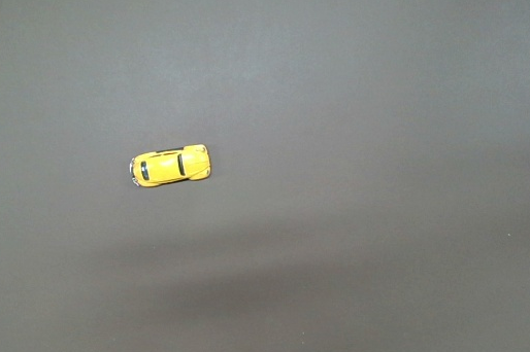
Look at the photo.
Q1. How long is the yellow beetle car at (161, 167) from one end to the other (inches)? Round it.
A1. 4

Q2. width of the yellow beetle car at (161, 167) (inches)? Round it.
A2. 2

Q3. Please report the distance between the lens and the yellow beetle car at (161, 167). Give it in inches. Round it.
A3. 21

